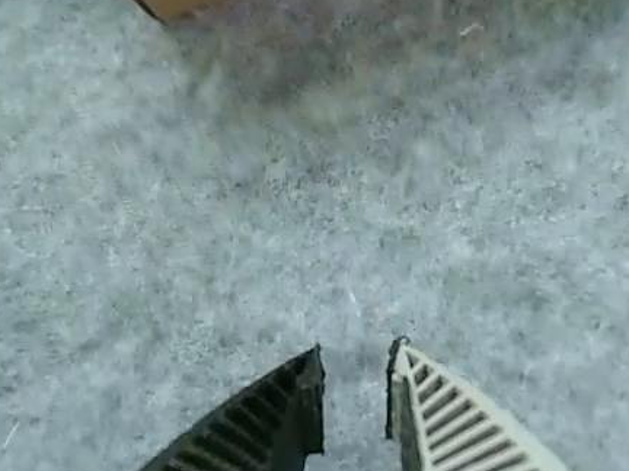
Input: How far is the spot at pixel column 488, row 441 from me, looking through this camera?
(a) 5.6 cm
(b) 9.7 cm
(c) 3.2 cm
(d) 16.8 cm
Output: b
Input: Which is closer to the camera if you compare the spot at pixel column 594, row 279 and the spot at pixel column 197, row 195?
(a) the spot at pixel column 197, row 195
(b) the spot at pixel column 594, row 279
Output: b
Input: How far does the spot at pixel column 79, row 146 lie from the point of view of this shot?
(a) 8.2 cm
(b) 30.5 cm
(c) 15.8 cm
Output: c
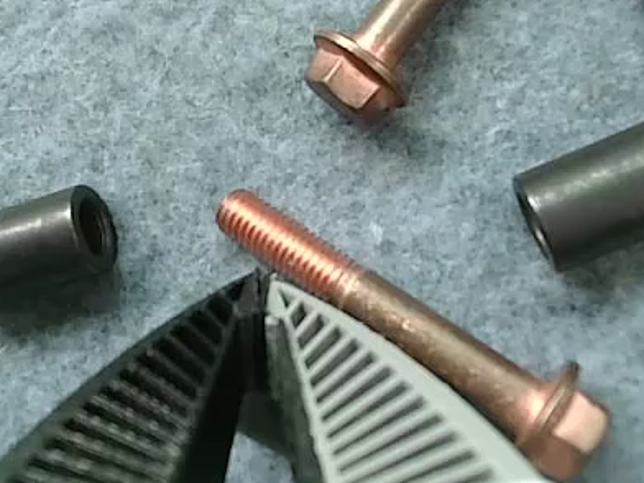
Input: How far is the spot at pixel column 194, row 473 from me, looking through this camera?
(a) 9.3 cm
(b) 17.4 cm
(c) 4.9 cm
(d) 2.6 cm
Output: a
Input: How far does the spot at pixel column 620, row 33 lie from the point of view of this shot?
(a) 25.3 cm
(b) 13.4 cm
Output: b
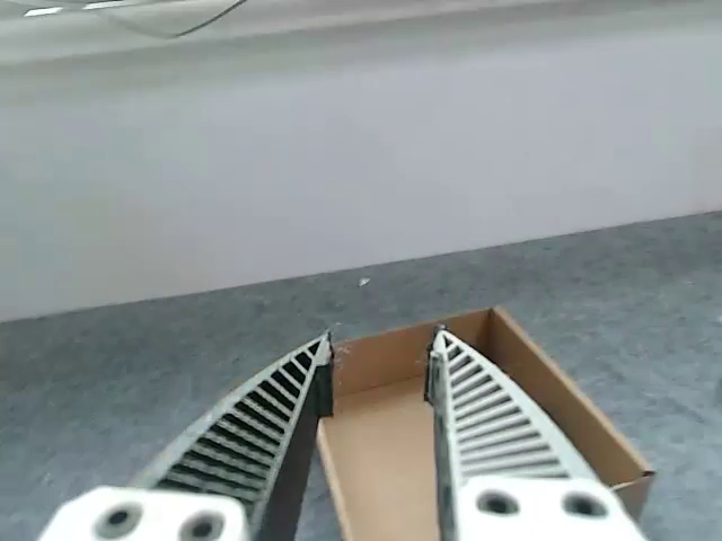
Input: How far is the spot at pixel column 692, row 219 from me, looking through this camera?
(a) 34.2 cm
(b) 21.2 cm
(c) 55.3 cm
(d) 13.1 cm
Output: c
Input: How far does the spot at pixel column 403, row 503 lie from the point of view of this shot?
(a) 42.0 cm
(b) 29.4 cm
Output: b
